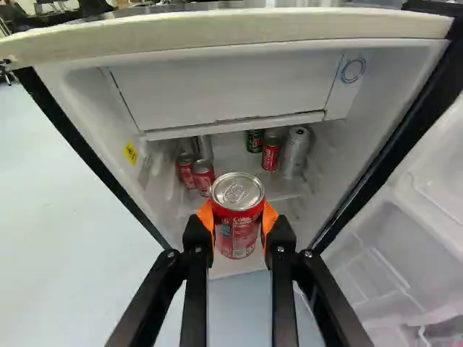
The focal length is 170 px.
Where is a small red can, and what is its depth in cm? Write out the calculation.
Location: (185, 159)
Opposite edges: (184, 152), (187, 187)
Span in the image = sqrt((187 - 184)^2 + (187 - 152)^2) = 35 px
Actual span: about 10.4 cm
Depth = focal length * actual span / span in the image = 170 * 10.4 / 35 = 50.5 cm
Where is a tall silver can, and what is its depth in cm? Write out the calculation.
Location: (296, 146)
Opposite edges: (283, 149), (306, 155)
Span in the image = sqrt((306 - 283)^2 + (155 - 149)^2) = 24 px
Actual span: about 6.5 cm
Depth = focal length * actual span / span in the image = 170 * 6.5 / 24 = 46.0 cm
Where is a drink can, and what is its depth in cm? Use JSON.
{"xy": [236, 191], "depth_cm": 18.8}
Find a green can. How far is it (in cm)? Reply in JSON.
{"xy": [255, 144], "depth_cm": 60.3}
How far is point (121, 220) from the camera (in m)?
0.907
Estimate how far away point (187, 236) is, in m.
0.151
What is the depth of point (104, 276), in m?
0.727
